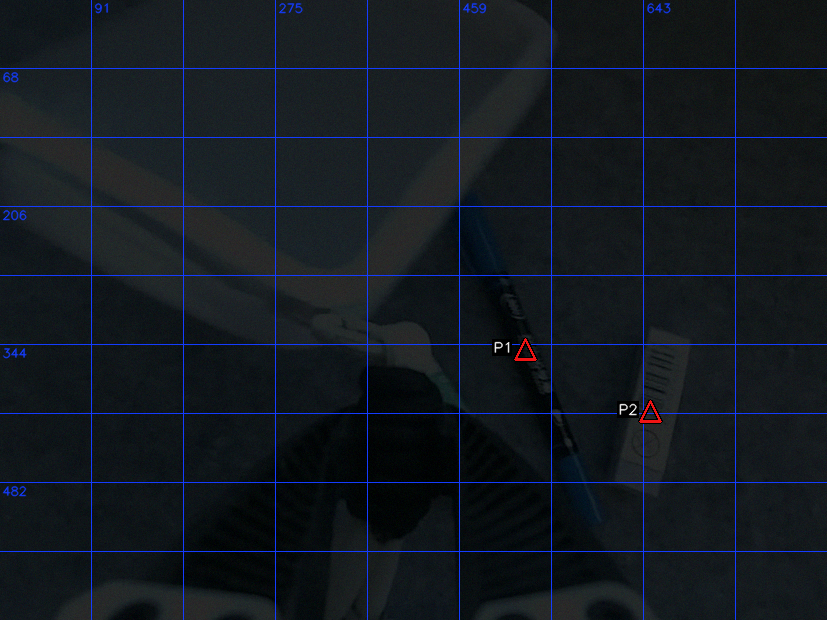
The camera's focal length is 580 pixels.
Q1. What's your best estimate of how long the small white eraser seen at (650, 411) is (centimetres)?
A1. 6.0

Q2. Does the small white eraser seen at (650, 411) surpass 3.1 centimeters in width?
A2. no

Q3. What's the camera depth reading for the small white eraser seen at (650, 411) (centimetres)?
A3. 21.3

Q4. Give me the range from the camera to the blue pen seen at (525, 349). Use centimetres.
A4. 22.1

